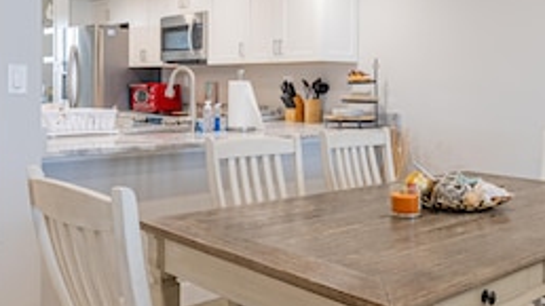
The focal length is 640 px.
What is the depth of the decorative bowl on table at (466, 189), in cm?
209.5
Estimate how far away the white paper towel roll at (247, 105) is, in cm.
378.3
